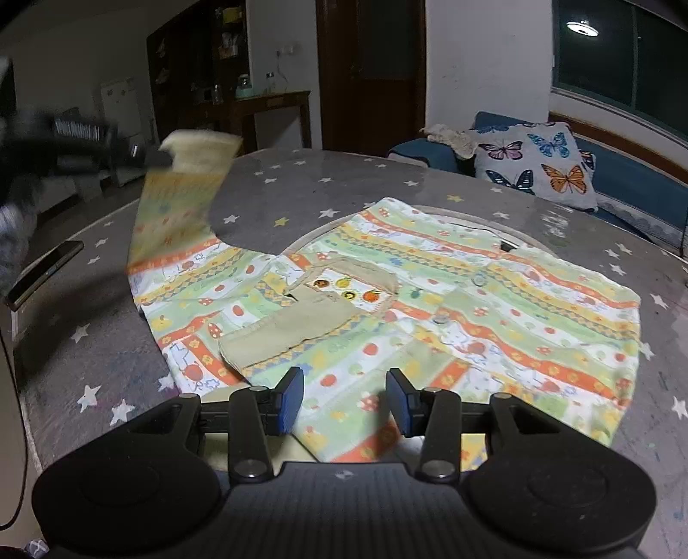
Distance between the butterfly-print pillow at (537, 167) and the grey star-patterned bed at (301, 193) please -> Approximately 1.24 meters.
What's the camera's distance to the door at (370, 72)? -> Approximately 2.00 meters.
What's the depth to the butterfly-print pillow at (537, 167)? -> Approximately 1.16 meters.
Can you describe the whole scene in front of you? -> A colorful striped garment is spread out on a grey surface patterned with white stars, and another black gripper is at the left near its lifted sleeve. Behind it are a blue sofa with a patterned cushion, a brown door and a dark window. My own black gripper jaws are at the bottom of the view.
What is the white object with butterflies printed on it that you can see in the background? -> It is a cushion resting on the blue sofa.
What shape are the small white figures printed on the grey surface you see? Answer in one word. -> Stars
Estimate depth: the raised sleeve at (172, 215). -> Approximately 0.26 meters.
